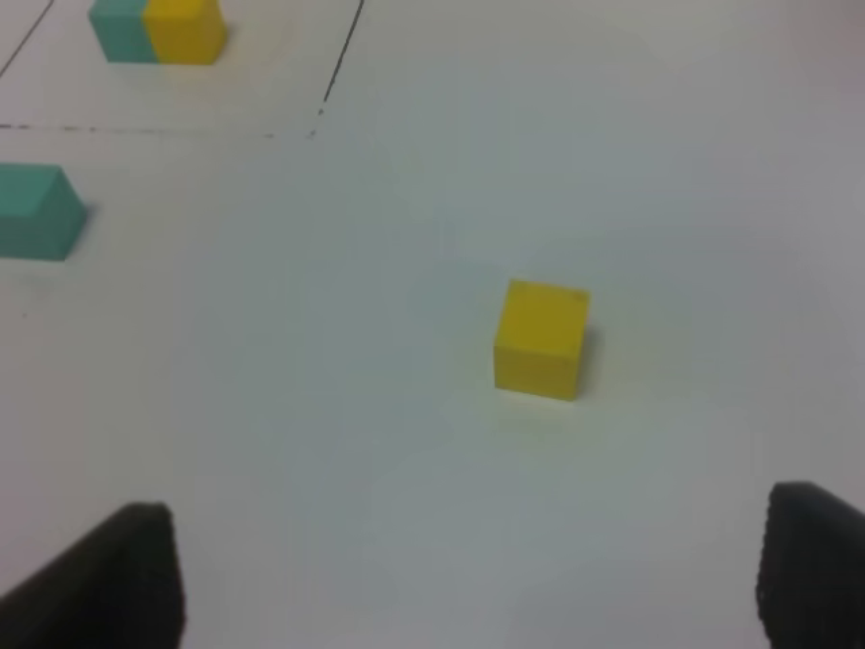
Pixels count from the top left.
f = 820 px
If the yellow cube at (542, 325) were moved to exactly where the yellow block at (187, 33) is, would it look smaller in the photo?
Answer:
Yes
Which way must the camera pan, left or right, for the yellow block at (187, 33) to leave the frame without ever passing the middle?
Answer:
Right
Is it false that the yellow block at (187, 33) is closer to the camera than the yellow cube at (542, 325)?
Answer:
Yes
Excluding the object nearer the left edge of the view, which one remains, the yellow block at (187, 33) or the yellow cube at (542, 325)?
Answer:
The yellow cube
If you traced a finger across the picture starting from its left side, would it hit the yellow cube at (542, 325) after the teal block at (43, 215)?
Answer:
Yes
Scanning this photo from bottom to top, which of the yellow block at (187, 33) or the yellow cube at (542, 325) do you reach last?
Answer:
The yellow block
